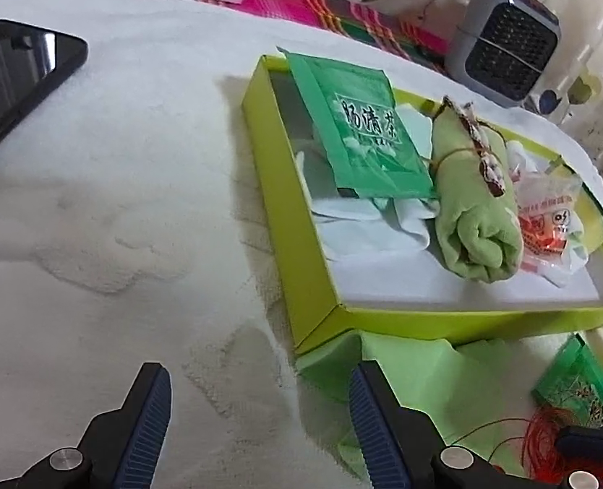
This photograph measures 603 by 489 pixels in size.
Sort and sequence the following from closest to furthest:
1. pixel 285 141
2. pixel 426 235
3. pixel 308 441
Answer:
pixel 308 441 → pixel 285 141 → pixel 426 235

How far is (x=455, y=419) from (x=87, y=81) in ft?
0.752

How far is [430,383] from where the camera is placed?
154 millimetres

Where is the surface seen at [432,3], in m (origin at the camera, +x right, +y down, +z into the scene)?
(0.176, -0.311, 0.500)

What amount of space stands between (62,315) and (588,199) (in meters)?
0.321

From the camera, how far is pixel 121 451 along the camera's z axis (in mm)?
75

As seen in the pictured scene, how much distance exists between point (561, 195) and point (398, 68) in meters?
0.202

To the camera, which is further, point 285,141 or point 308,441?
point 285,141

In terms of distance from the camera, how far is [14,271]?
133 millimetres

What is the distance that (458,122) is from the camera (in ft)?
0.801

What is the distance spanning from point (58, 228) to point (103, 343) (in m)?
0.050

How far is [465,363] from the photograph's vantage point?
174 mm

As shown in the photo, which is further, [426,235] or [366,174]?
[426,235]

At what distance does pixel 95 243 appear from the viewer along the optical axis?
153 mm

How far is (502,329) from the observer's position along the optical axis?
18.9 centimetres

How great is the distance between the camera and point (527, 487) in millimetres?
70

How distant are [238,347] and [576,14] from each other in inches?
26.21

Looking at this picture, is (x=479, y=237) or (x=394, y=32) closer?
(x=479, y=237)

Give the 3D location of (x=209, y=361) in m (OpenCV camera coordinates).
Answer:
(-0.031, 0.040, 0.146)

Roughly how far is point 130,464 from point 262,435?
6.9cm

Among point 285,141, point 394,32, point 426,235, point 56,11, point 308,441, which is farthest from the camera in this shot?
point 394,32

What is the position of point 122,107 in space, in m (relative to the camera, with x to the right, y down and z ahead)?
(-0.086, -0.068, 0.198)

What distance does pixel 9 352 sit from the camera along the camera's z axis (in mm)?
116
